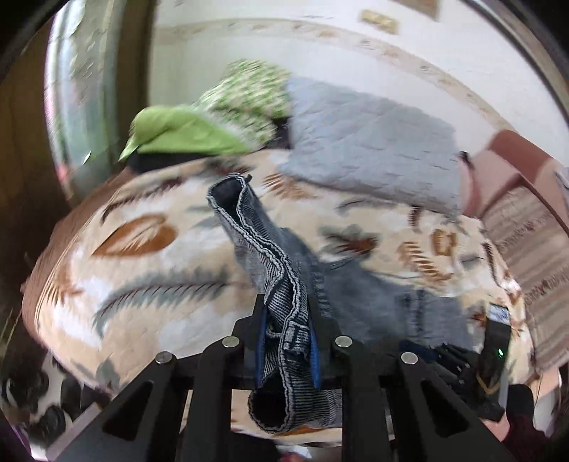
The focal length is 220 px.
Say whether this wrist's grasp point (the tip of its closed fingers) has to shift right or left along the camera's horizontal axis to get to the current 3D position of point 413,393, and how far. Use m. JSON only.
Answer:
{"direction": "right", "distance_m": 0.040}

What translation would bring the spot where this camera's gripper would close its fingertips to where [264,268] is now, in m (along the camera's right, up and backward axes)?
(-0.011, 0.020, -0.003)

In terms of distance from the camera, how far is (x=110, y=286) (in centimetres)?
24.2

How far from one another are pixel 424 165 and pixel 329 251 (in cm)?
48.8

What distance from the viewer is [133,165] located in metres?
0.462

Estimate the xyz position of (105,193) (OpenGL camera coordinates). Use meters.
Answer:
(-0.414, 0.117, -0.374)

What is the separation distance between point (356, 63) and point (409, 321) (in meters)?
1.000

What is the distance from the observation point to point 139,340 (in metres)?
0.209

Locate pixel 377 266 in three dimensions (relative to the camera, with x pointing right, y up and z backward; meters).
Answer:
(0.179, -0.042, -0.388)

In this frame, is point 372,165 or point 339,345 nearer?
point 339,345

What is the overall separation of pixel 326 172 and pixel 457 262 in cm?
42.9

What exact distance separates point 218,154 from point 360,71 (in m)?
0.745

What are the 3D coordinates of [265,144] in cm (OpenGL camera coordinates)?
(-5.7, 31.3, -63.3)

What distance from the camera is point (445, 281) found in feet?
1.298

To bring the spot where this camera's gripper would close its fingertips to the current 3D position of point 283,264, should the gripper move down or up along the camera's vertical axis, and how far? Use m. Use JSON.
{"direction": "up", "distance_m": 0.022}

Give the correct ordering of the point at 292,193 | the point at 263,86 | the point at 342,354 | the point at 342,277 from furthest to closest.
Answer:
the point at 263,86, the point at 292,193, the point at 342,277, the point at 342,354

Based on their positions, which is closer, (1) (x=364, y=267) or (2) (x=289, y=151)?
(1) (x=364, y=267)

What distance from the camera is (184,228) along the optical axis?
362mm

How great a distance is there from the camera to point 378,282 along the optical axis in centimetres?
33.3

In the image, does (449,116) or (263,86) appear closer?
(263,86)

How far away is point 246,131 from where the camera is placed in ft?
1.861

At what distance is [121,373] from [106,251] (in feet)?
0.677

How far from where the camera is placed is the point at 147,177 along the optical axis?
1.390ft

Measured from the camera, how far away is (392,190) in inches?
22.65

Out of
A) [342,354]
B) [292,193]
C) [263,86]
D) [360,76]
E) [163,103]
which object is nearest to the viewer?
[342,354]

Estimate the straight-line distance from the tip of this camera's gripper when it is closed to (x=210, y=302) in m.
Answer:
0.174

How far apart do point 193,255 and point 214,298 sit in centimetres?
8.5
